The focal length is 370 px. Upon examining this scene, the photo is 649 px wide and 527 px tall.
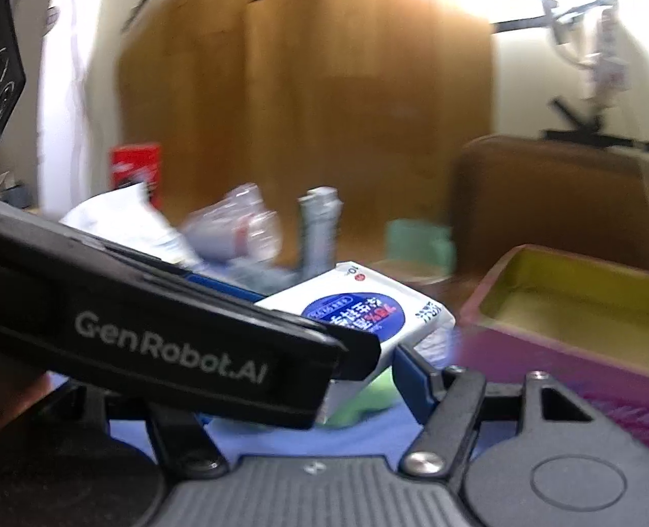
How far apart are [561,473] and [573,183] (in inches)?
19.99

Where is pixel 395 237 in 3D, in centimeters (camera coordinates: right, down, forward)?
(9.2, -3.3, 48.1)

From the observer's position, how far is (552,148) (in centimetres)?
43.9

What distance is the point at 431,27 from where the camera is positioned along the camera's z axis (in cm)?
46.8

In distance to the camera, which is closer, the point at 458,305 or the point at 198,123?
the point at 458,305

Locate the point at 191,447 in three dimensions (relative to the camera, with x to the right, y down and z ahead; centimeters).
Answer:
(-2.4, 3.4, 6.0)

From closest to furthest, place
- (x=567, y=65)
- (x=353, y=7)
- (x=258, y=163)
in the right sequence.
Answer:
(x=567, y=65)
(x=353, y=7)
(x=258, y=163)

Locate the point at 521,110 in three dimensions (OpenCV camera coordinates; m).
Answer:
(0.283, -0.218, 0.458)

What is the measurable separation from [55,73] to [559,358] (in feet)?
3.366

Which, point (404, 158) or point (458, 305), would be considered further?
point (404, 158)

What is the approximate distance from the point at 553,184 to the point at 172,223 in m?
0.695

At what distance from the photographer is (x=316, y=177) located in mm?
603

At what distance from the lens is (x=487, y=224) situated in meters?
0.490

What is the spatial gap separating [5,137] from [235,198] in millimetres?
765

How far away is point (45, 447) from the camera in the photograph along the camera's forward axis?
49mm

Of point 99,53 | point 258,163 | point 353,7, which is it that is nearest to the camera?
point 353,7

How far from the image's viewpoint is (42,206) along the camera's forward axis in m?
0.697

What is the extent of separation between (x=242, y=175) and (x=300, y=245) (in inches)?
8.42

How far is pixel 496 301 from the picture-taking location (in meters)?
0.346

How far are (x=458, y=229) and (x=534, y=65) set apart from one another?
0.277m

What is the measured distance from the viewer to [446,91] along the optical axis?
49.1cm

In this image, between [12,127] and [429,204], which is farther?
[12,127]

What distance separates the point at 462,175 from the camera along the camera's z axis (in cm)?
50.4
